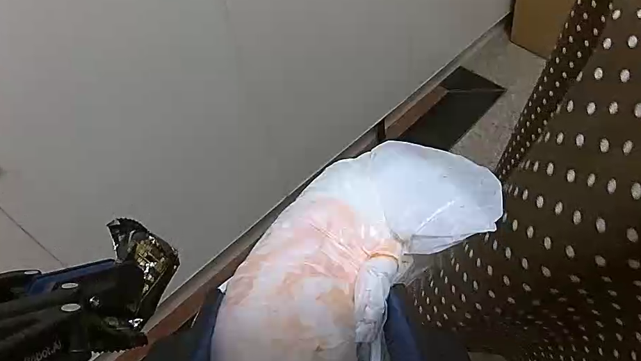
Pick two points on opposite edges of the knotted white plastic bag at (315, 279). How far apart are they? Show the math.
Actual size ≈ 4.5 cm
Edge pixels: (265, 234), (380, 337)
Apparent size = √((380 − 265)² + (337 − 234)²) = 154 px
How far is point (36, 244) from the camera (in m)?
0.499
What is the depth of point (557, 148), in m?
0.134
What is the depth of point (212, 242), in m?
0.768
